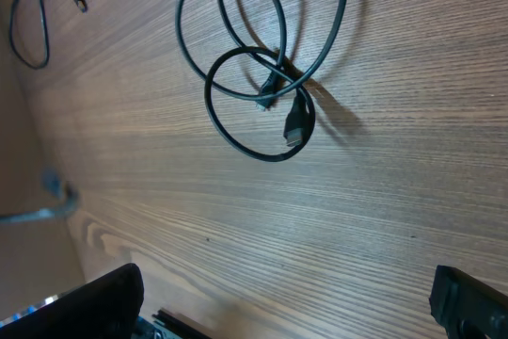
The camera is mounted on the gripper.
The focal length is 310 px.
Right now, the black plug at pixel 296,121 is 19.4 centimetres from the gripper tips.
